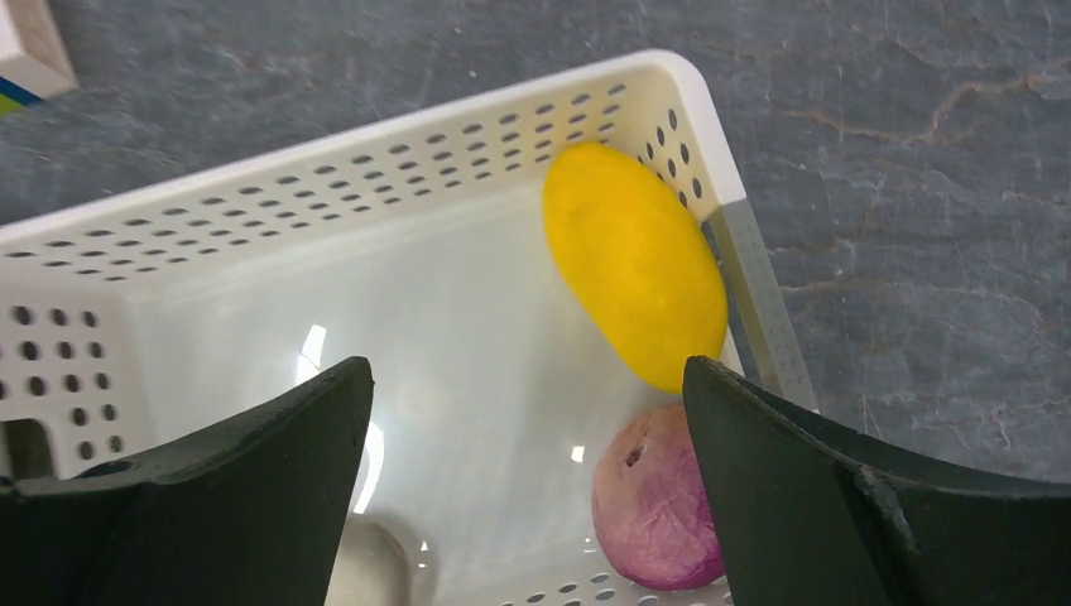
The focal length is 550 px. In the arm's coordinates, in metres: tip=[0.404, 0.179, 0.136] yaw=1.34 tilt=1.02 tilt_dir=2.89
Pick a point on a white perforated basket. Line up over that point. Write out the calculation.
White perforated basket: at (195, 289)
Spot straight below the gripper: (521, 371)
Offset right in the picture ≈ -0.163 m
Offset up in the picture ≈ 0.040 m
Picture right, in the arm's axes = (cos(yaw), sin(yaw)) = (cos(1.34), sin(1.34)) = (0.229, 0.973)
Picture up, in the arm's axes = (-sin(yaw), cos(yaw)) = (-0.973, 0.229)
Move = offset right × picture right + offset up × picture up = -0.163 × (0.229, 0.973) + 0.040 × (-0.973, 0.229) = (-0.076, -0.149) m
Target = tip + move = (0.404, 0.179) + (-0.076, -0.149) = (0.328, 0.030) m
Length of the move = √((-0.076)² + (-0.149)²) = 0.167 m
Lined up before moving (within 0.02 m)? 0.167 ≥ 0.02, so no
